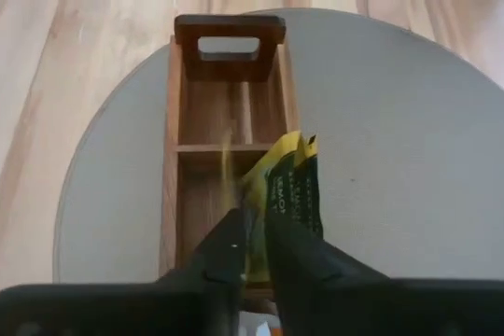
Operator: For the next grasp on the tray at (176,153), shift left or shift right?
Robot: Left, judging by the image.
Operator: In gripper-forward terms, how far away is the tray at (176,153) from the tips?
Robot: Approx. 6.6 centimetres.
